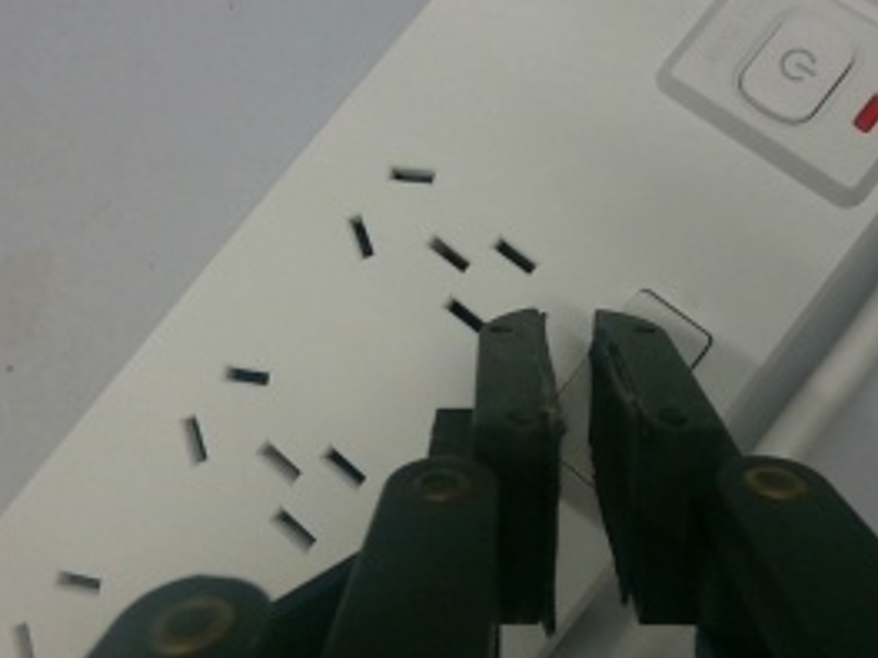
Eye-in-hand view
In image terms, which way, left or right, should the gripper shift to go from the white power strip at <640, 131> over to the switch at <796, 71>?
right

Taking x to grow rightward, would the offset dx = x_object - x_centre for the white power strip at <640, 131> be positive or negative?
positive

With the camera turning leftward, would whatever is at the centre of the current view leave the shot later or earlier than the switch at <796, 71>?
later

